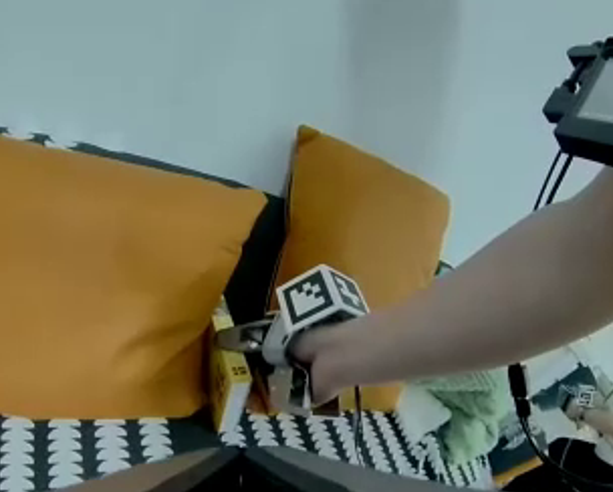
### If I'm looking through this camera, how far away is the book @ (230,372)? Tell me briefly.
Somewhere near 354 millimetres.

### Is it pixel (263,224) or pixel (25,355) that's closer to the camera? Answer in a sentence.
Pixel (25,355) sits closer.

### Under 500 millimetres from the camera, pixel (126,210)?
yes

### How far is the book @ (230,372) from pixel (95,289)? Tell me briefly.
roughly 195 millimetres

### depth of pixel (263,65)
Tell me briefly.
Estimated at 442 millimetres.

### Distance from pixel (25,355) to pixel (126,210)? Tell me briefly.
Estimated: 206 millimetres.

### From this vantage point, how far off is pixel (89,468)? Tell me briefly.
Looks like 243 millimetres.

